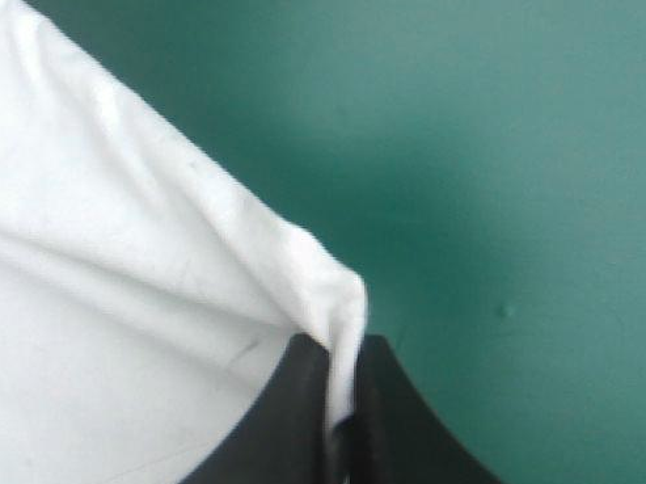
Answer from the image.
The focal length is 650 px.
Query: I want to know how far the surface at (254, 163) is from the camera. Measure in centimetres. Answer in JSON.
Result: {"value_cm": 21.8}
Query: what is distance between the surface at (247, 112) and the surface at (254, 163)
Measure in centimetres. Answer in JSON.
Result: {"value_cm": 1.7}
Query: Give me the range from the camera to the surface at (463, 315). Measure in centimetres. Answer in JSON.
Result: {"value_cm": 22.0}
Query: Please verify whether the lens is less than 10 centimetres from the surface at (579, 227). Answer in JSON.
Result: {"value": false}
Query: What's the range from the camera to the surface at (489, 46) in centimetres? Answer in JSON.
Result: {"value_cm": 20.1}
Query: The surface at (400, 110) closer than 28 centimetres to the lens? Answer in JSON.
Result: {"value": true}
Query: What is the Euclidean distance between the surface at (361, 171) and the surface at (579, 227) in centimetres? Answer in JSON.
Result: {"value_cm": 7.3}
